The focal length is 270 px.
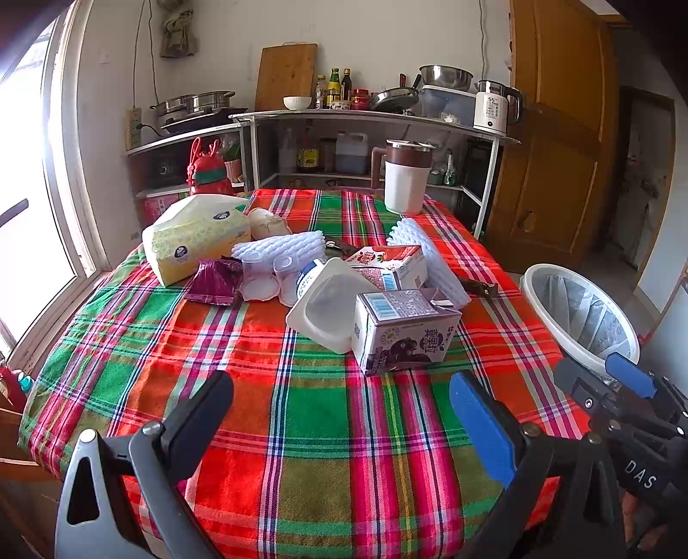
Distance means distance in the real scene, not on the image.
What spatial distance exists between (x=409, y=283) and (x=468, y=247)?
0.712 ft

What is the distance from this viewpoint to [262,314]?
247mm

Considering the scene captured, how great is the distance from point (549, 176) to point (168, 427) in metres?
1.555

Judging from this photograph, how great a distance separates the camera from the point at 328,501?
4.68 inches

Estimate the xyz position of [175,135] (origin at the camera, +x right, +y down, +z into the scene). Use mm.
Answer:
(-748, -728, 868)

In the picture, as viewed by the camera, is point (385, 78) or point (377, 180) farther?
point (385, 78)

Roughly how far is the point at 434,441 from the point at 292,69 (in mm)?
1551

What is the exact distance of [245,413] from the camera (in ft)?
0.533

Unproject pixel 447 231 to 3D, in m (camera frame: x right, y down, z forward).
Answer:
(0.186, -0.111, 0.422)

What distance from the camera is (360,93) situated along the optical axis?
104.3cm

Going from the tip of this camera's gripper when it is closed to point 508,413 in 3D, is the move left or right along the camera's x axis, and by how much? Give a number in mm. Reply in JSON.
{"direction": "right", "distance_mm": 59}

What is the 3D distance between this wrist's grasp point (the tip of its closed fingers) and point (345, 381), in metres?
0.067

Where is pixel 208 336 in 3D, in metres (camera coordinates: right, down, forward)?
(-0.121, 0.037, 0.220)

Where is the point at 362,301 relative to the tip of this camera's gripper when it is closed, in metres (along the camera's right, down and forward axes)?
(0.015, -0.031, 0.049)

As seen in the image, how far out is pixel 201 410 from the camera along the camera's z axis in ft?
0.252

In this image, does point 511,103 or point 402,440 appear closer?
point 402,440

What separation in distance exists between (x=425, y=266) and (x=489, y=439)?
19.7cm

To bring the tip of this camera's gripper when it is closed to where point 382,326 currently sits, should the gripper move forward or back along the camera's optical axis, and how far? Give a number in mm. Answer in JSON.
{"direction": "forward", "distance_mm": 30}

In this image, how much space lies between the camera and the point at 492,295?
10.65 inches

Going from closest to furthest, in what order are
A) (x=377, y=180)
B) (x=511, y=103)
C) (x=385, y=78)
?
(x=377, y=180) → (x=511, y=103) → (x=385, y=78)

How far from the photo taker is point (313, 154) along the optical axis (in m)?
1.180

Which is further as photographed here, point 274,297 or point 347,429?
point 274,297

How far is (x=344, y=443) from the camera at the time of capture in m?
0.150

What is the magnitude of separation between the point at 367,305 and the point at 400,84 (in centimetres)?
143.2

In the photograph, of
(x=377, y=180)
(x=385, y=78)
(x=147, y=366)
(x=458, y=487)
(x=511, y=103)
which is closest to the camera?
(x=458, y=487)

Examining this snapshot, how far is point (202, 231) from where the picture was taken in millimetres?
280

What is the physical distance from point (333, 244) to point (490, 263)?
22.9 centimetres
